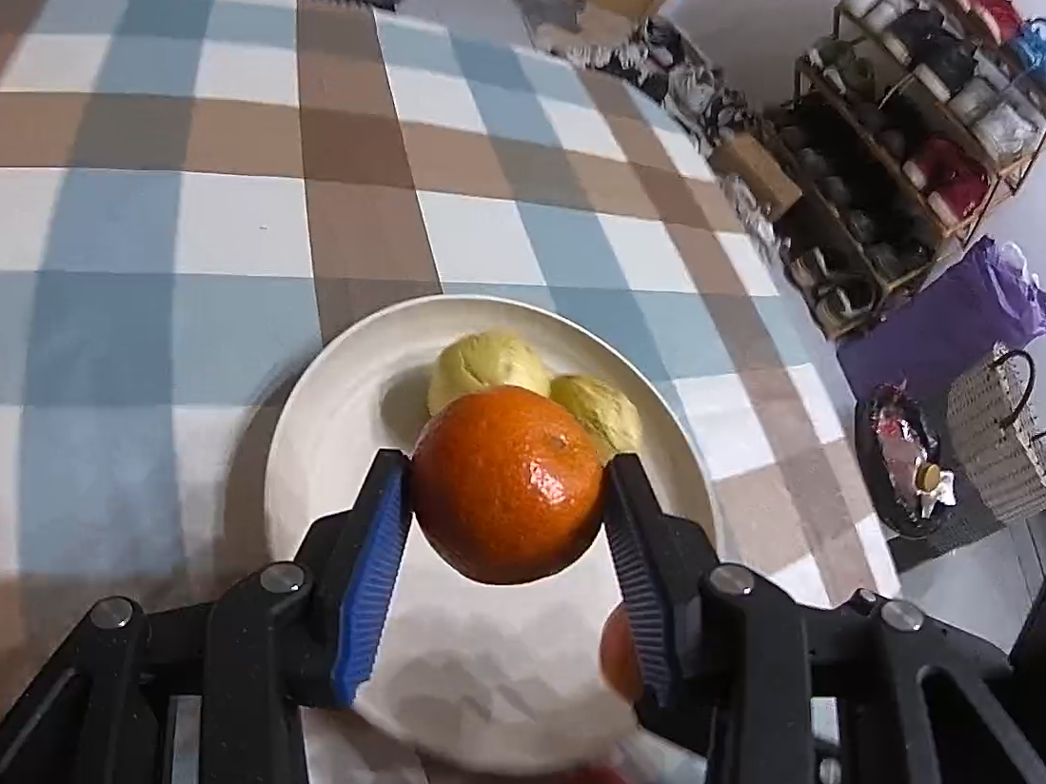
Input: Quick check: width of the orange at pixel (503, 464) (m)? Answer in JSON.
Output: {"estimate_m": 0.04}
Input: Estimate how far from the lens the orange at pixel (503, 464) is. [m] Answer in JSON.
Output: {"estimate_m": 0.10}
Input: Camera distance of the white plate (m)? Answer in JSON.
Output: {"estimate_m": 0.19}
